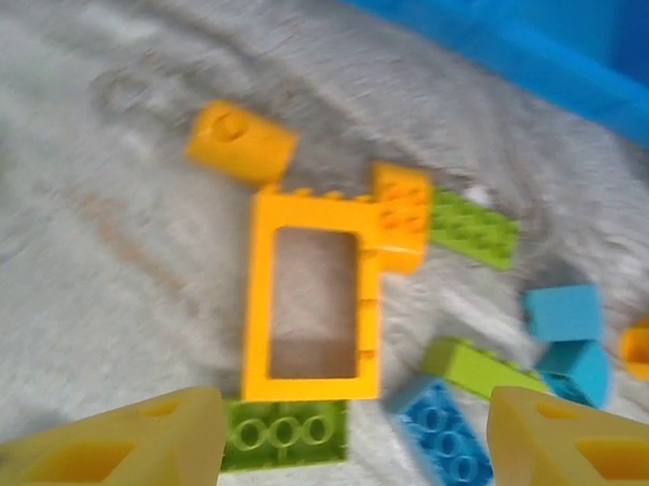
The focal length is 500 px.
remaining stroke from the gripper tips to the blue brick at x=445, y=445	118 mm
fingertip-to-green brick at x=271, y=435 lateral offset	left 38 mm
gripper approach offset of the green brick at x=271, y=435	95 mm
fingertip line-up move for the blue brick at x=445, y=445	right 49 mm, then down 145 mm
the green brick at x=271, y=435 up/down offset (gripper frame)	down 113 mm
